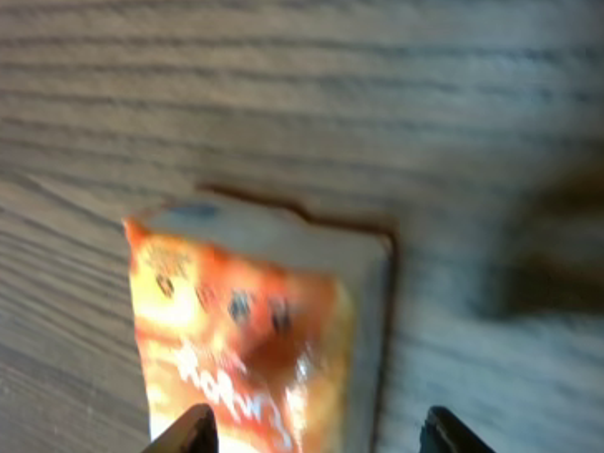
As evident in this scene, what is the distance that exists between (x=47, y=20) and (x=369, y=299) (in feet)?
0.335

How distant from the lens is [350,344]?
0.321 feet

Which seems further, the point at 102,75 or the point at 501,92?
the point at 102,75

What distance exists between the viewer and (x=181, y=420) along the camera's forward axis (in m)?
0.085

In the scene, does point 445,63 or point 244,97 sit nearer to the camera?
point 445,63

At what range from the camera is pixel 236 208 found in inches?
4.72

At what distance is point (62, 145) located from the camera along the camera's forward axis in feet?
0.477

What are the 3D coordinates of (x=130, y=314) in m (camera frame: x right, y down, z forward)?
(-0.050, 0.026, 0.158)

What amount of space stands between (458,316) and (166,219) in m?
0.062

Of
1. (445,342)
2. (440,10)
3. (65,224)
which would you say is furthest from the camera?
(65,224)

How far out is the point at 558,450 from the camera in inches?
4.31

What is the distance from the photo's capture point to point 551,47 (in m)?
0.085

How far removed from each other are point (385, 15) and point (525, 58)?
25 mm

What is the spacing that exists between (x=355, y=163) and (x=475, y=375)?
2.02 inches

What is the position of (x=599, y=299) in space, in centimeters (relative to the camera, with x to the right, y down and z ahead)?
(5.4, 1.3, 9.5)

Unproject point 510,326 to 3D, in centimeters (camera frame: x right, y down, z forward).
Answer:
(4.1, 2.0, 10.5)

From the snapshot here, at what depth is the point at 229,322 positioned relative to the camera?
99 millimetres

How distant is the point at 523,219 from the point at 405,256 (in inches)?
0.96

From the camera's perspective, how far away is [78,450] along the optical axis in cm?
20.2

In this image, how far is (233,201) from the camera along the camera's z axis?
124mm

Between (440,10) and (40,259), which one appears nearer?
(440,10)

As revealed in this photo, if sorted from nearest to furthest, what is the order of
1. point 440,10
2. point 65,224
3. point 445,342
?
point 440,10 → point 445,342 → point 65,224

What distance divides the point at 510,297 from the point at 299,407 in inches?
1.78
